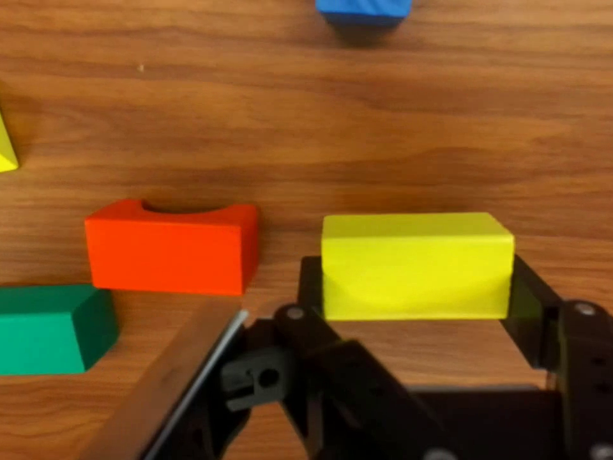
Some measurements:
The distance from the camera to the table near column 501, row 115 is 18.0 cm.
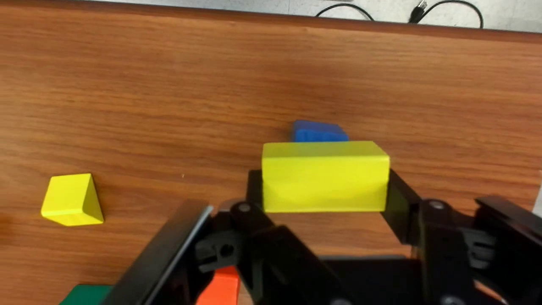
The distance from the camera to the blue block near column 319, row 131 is 17.8 cm.
